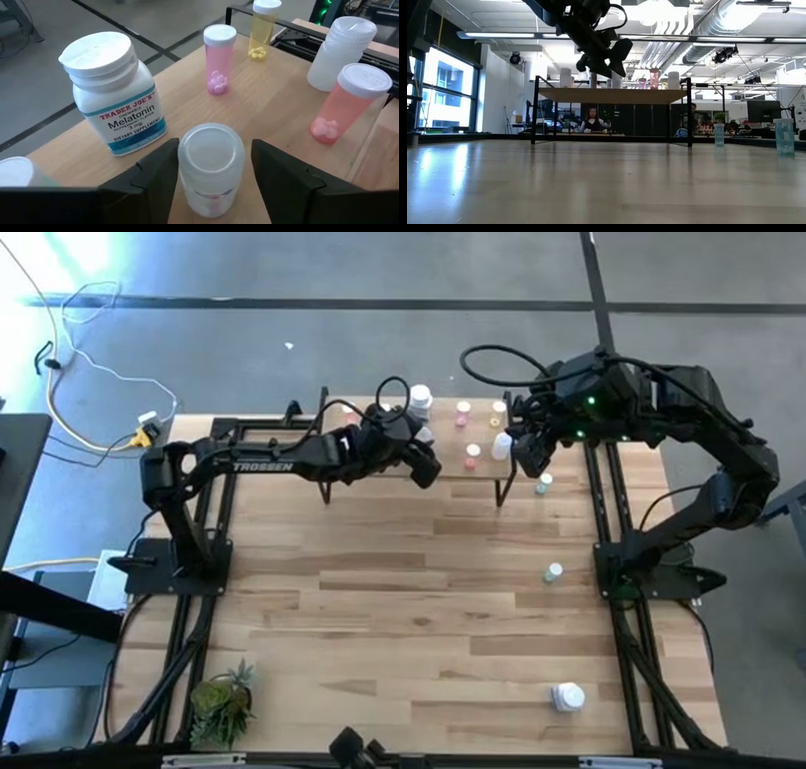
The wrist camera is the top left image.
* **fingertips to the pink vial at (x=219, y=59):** 0.094 metres
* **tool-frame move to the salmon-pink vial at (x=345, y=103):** right: 0.083 metres, up: 0.018 metres, forward: 0.028 metres
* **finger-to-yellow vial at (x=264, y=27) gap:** 0.158 metres
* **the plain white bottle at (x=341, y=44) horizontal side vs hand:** right
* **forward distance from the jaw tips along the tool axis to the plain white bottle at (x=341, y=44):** 0.075 metres
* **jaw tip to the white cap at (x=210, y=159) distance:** 0.014 metres
